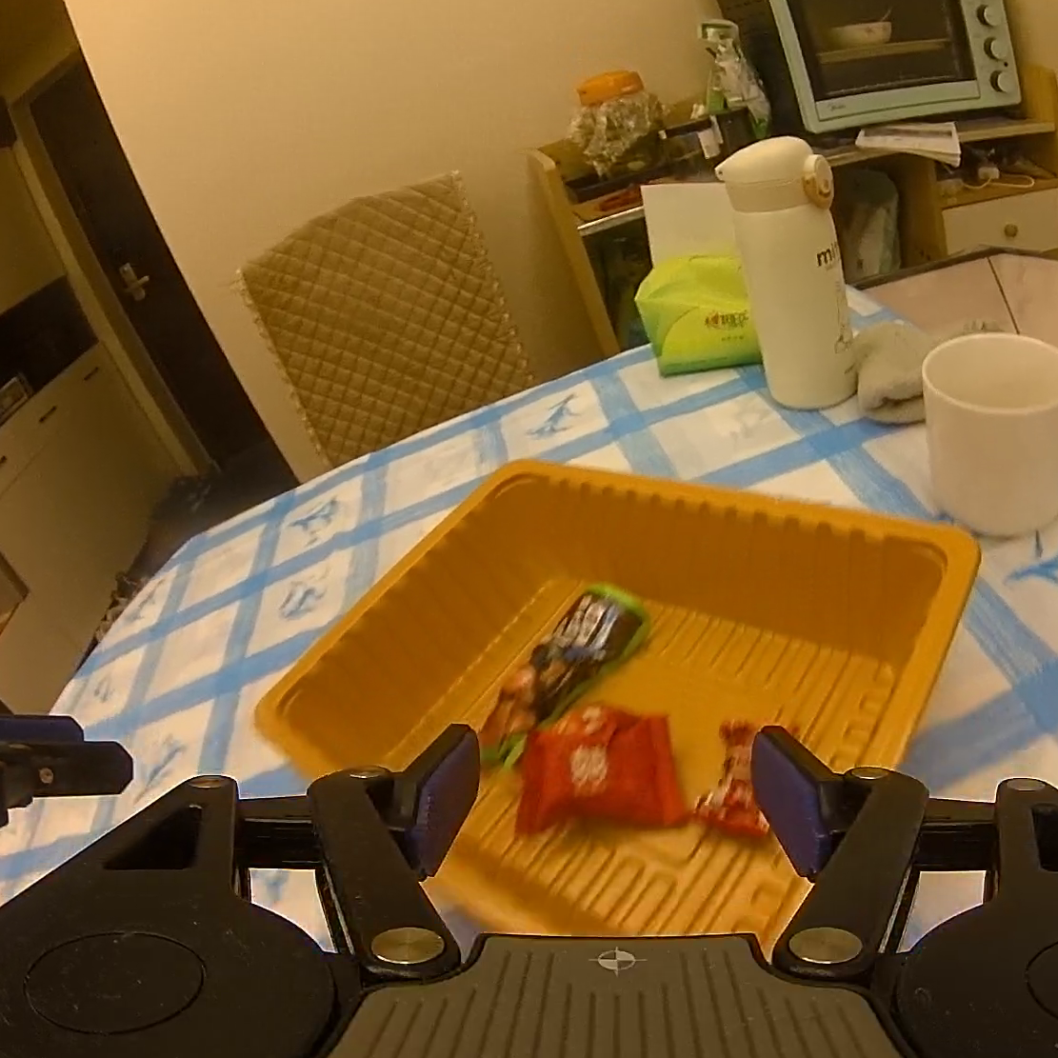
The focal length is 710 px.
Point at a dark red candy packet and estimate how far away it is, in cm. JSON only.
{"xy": [598, 764], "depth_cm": 28.3}
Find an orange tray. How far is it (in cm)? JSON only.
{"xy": [815, 622], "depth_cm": 32.1}
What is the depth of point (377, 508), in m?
0.575
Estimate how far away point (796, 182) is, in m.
0.382
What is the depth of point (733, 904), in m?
0.248
